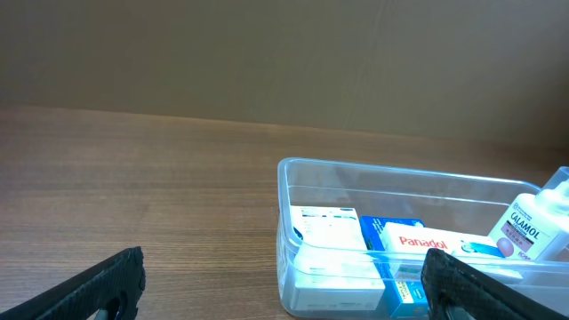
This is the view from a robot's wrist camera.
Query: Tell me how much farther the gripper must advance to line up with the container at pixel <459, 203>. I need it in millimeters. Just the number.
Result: 222
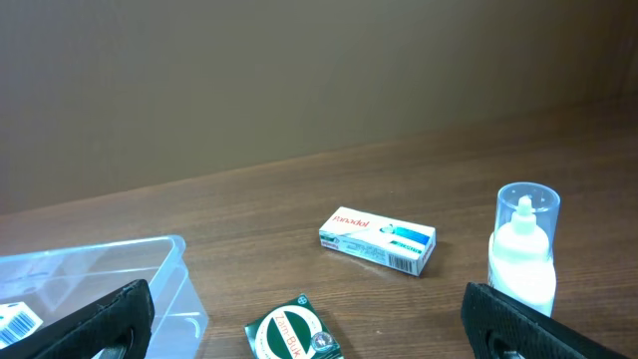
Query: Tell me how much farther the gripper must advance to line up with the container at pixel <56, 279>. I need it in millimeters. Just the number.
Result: 195
